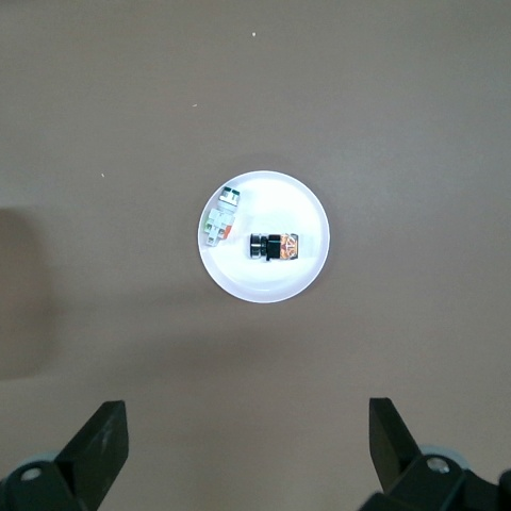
Query: Tell the distance of the fingers tips to the plate at pixel (x=278, y=204). Answer in centimeters. Reply in plain English.
Result: The gap from the gripper tips to the plate at pixel (x=278, y=204) is around 44.3 cm.
